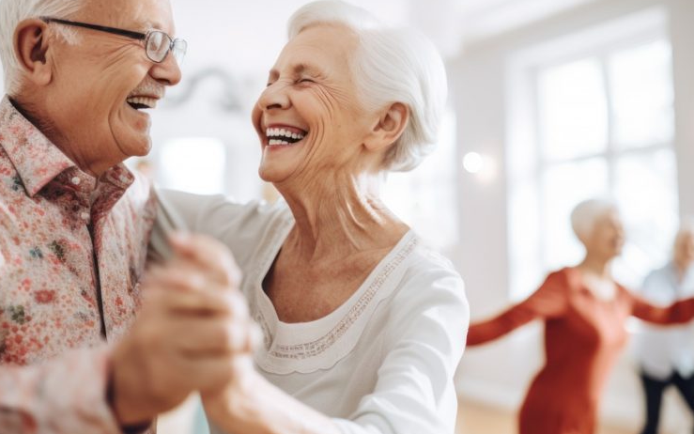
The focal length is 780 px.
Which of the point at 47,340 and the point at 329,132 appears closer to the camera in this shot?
the point at 47,340

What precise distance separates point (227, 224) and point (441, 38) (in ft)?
15.4

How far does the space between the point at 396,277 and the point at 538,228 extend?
7464 millimetres

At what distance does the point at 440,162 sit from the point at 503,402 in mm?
3051

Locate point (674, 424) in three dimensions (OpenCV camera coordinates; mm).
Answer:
(2737, 1733, 6593)

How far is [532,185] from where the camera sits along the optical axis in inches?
337

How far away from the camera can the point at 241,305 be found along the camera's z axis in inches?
27.5

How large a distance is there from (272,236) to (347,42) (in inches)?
16.8

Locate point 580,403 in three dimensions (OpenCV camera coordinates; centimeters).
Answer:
(101, 81, 340)

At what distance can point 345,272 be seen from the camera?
1.46 metres

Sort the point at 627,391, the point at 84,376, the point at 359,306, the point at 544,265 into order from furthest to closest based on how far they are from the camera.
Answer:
the point at 544,265, the point at 627,391, the point at 359,306, the point at 84,376

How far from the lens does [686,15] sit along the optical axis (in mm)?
6469

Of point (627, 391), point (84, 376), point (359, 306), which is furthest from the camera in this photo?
point (627, 391)

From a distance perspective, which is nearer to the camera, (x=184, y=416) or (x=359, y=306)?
(x=359, y=306)

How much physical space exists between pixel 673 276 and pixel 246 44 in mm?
5509

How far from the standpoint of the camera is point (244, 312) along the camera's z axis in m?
0.71

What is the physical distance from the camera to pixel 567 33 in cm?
772

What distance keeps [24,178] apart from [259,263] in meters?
0.54

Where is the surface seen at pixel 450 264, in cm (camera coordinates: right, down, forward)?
(18, 8, 139)

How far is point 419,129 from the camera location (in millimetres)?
1593

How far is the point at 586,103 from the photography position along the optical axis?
8.09 meters

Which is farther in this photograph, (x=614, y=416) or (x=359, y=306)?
(x=614, y=416)

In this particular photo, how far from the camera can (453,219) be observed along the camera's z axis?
31.4 ft
